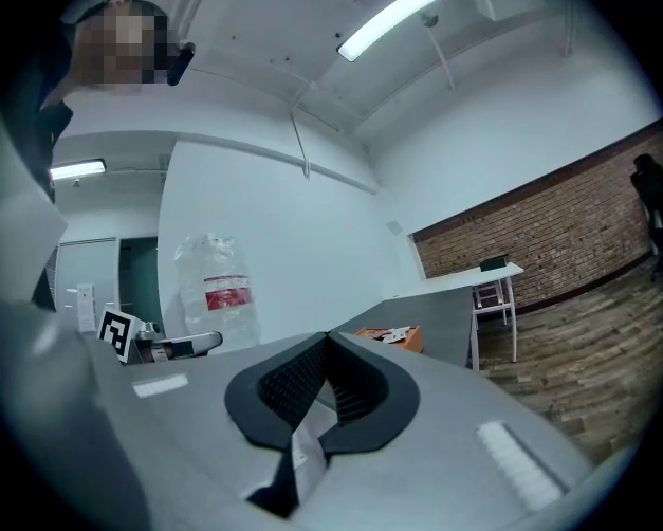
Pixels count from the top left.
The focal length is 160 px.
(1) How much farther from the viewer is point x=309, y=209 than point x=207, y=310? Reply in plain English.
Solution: Just about 0.731 m.
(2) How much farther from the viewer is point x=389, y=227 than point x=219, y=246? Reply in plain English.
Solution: Just about 1.451 m.
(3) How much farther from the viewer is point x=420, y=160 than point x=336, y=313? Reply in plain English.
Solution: Just about 0.528 m.
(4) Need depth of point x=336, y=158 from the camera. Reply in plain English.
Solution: Looks like 1.472 m.
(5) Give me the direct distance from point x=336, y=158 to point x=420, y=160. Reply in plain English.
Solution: 1.050 m or so.
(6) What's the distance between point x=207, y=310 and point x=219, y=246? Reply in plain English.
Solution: Roughly 0.195 m.
